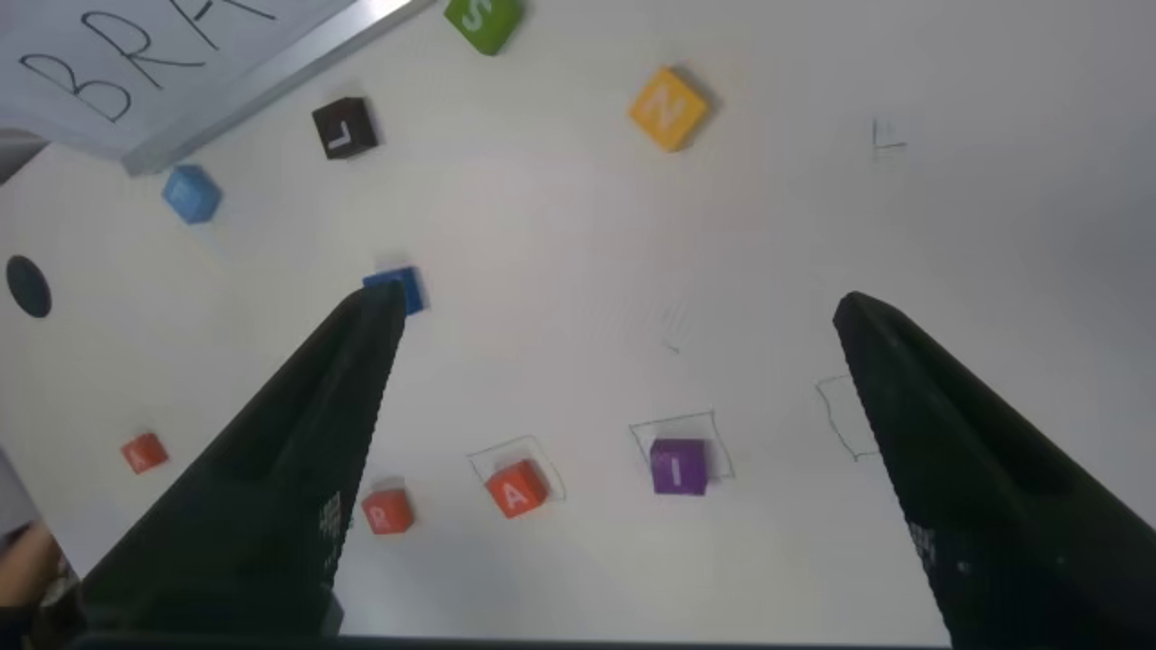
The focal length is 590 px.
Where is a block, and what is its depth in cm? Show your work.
Pixel: (669, 111)
Endpoints: (644, 89), (692, 131)
Size in the image = sqrt((692 - 644)**2 + (131 - 89)**2) = 64 px
Real size ~ 3.1 cm
Distance = focal length * real size / size in the image = 590 * 3.1 / 64 = 28.6 cm
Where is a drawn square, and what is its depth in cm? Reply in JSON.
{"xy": [689, 427], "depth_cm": 34.7}
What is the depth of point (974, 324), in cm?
28.0
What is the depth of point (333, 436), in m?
0.089
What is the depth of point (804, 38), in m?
0.269
